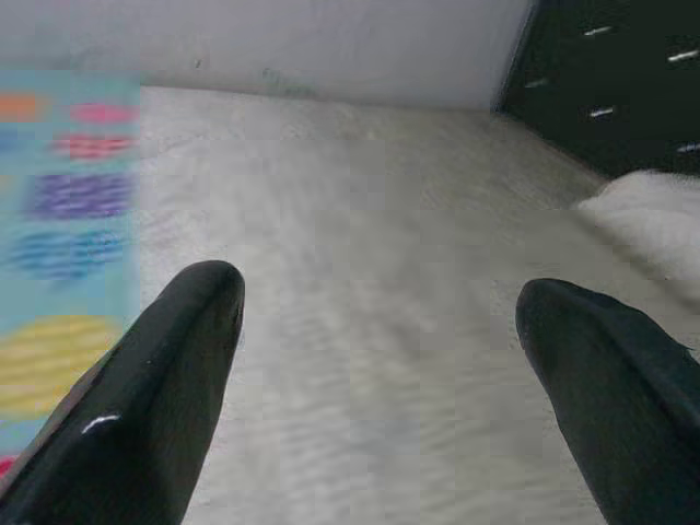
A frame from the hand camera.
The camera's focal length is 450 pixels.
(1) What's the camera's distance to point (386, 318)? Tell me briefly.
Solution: 59.6 cm or so.
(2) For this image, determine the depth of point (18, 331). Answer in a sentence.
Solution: The depth is 48.9 cm.
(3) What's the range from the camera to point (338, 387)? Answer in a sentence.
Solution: Point (338, 387) sits about 49.7 cm away.
